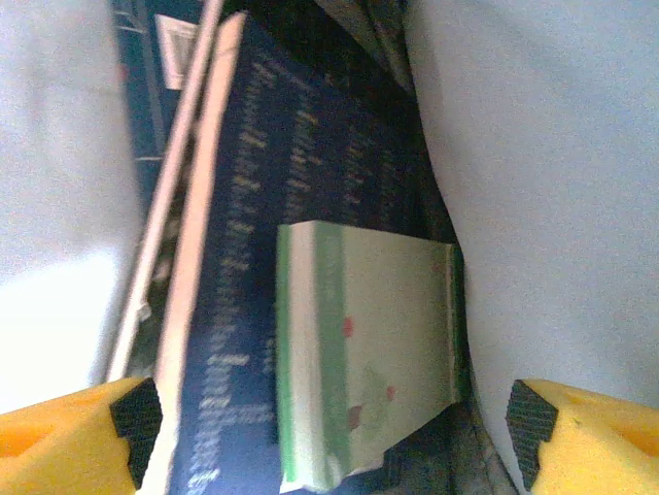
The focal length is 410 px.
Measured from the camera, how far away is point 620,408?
75 mm

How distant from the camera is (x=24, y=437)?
0.234ft

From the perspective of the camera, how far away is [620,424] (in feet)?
0.232

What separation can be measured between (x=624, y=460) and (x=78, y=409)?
9.1cm

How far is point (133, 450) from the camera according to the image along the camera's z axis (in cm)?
8.3

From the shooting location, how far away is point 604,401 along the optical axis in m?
0.078

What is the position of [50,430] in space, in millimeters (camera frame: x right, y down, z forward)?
(-48, 31, 70)

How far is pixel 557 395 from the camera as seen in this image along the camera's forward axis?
81 millimetres

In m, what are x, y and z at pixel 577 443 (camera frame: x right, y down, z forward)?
(0.043, 0.034, 0.070)

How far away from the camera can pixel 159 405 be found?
0.095m

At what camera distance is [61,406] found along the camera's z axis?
0.248 ft

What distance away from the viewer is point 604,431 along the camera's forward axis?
0.067 m

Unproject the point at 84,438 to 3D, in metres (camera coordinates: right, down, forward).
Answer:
(-0.041, 0.032, 0.068)
